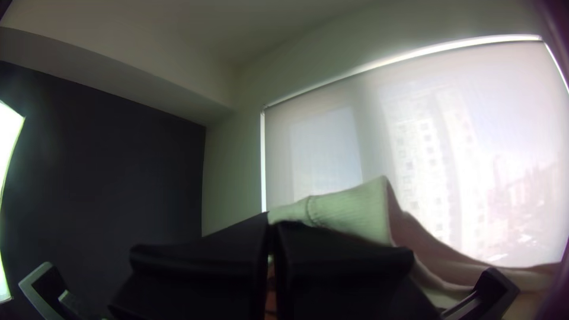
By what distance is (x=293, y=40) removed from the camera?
1083 millimetres

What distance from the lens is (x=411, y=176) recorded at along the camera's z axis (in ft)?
2.108

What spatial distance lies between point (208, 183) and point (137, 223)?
0.560m

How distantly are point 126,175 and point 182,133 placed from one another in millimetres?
497

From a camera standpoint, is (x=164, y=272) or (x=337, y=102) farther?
(x=337, y=102)

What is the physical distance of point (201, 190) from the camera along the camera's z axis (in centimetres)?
137.7

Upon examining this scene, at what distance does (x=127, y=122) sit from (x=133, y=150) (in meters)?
0.180

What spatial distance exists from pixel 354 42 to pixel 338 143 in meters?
0.535

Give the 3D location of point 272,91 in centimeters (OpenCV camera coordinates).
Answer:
(1.6, -41.3, 111.6)

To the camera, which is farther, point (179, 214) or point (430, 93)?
point (179, 214)

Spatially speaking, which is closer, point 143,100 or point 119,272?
point 119,272

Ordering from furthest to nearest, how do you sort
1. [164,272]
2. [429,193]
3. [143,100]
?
[143,100] > [429,193] > [164,272]

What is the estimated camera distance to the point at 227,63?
129.0 cm

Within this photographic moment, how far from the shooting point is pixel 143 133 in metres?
1.111

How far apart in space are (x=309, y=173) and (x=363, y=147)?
0.872ft

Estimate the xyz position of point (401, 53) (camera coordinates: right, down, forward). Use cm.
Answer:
(58.5, -49.4, 67.2)

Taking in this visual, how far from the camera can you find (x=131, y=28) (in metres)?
0.776

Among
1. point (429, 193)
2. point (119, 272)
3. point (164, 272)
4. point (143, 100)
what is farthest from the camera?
point (143, 100)

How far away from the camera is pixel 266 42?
1128 millimetres

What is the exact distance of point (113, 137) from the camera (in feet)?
3.141

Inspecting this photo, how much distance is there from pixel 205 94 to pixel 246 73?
33.2 centimetres

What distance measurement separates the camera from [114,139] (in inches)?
37.81

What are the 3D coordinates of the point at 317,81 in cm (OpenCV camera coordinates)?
(23.7, -40.8, 93.7)
